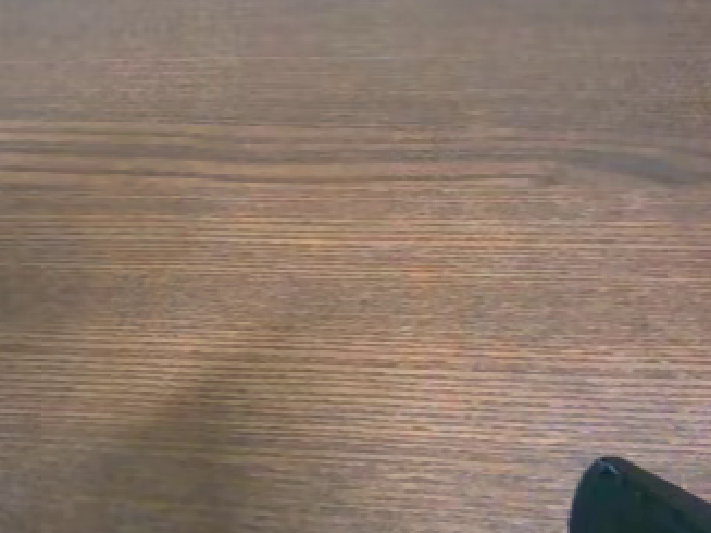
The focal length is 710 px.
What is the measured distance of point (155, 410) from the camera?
20.9 centimetres

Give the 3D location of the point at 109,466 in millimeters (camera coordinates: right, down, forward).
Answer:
(-71, 58, 199)

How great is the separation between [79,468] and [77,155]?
0.125 meters

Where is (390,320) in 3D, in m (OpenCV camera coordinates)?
(0.010, 0.017, 0.230)

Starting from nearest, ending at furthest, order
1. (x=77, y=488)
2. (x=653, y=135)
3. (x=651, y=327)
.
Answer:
1. (x=77, y=488)
2. (x=651, y=327)
3. (x=653, y=135)

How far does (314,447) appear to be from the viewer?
0.206 m

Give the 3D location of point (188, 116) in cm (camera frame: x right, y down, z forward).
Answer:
(-6.8, -6.1, 27.6)

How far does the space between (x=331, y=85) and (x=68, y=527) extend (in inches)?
7.49

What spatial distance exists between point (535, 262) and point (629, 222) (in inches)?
1.46

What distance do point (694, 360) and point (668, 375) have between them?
0.033 ft

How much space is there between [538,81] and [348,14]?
87 millimetres

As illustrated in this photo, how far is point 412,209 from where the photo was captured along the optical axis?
10.04 inches

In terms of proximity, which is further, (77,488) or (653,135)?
(653,135)

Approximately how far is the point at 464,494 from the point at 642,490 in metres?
0.120

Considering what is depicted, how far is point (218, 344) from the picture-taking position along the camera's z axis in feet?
0.729

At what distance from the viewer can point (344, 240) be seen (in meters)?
0.246

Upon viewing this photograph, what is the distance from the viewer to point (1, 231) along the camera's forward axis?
0.242 meters

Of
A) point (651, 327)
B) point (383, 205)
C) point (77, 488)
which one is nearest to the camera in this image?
point (77, 488)

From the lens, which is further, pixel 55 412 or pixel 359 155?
pixel 359 155

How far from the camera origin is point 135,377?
21.4 cm

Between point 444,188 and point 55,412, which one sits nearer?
point 55,412

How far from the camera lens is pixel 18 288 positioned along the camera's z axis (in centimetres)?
22.9

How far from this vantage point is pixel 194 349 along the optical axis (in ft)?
0.724
